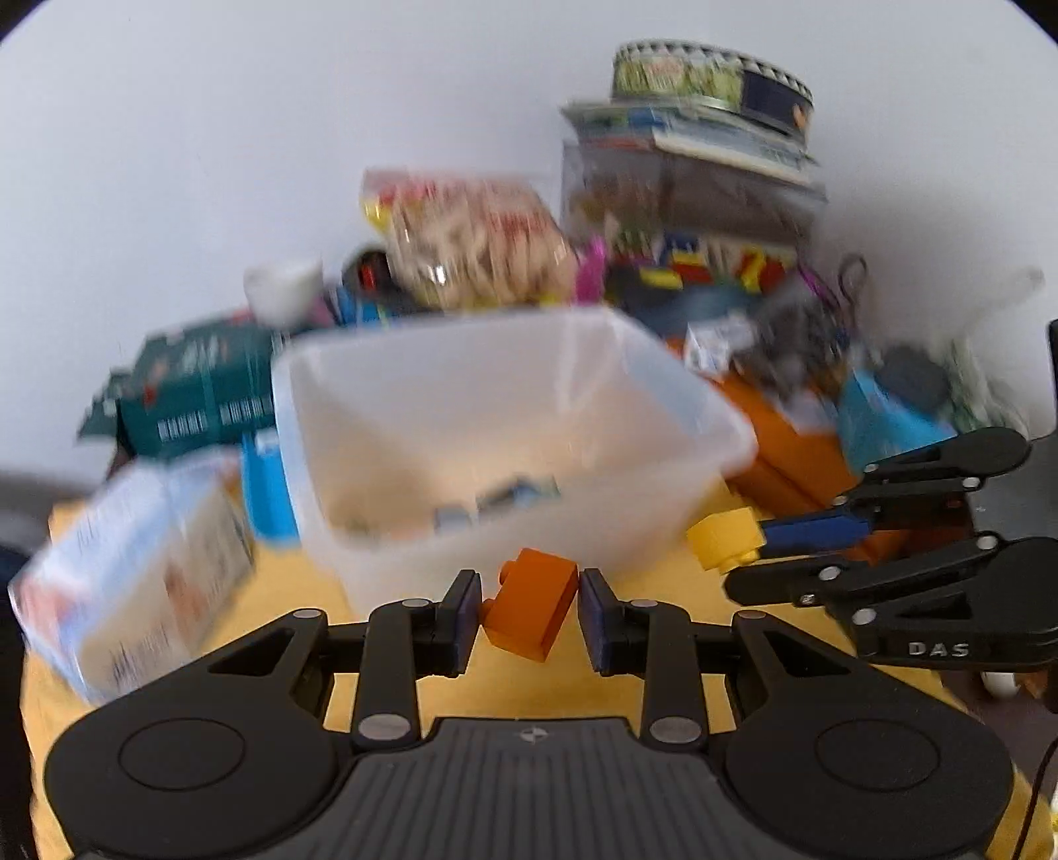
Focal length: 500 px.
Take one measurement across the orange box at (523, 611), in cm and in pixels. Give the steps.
Real span ~ 3.1 cm
Endpoints: (506, 649), (549, 554)
Span in the image = sqrt((549 - 506)**2 + (649 - 554)**2) = 104 px
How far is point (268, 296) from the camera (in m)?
0.442
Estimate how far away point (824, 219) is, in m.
0.535
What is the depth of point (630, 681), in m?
0.285
